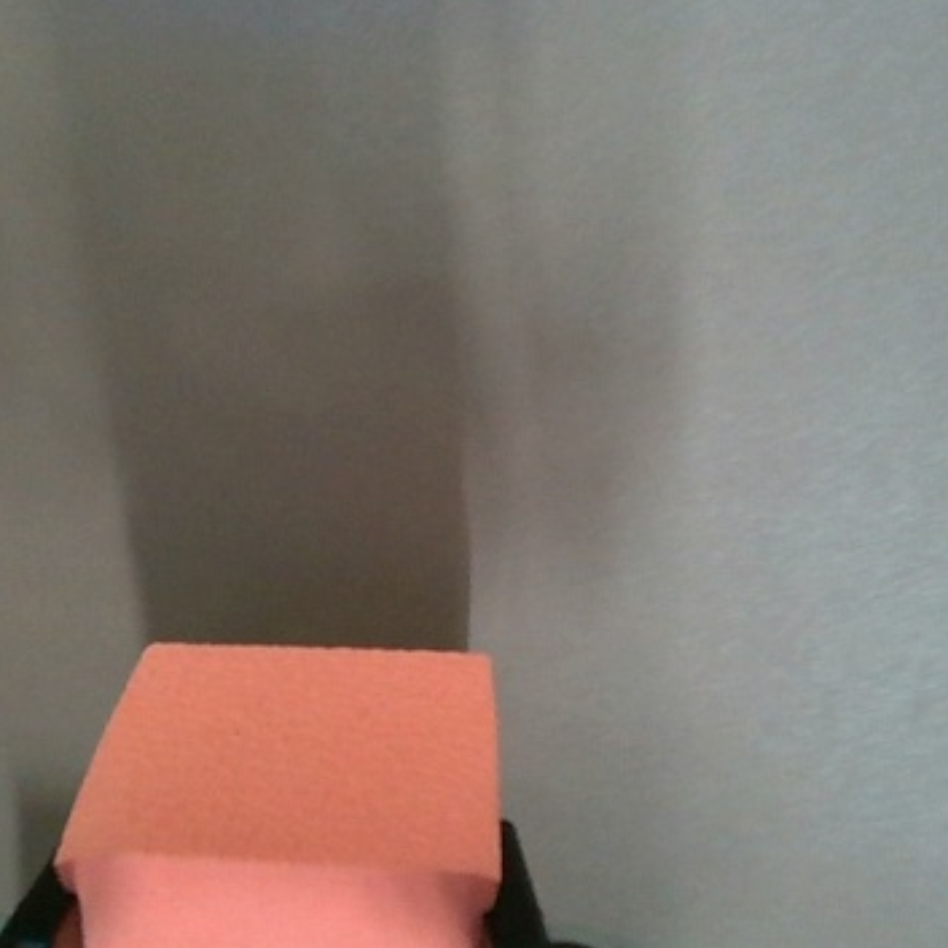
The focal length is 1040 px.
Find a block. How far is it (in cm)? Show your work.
Position in the image: (283, 887)
Endpoints: (73, 894), (495, 894)
Apparent size = 495 − 73 = 422 px
Actual size ≈ 5.4 cm
Distance from the camera = focal length × actual size / apparent size = 1040 × 5.4 / 422 = 13.3 cm
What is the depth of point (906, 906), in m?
0.194
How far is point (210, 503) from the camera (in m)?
0.207
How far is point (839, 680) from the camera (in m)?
0.185
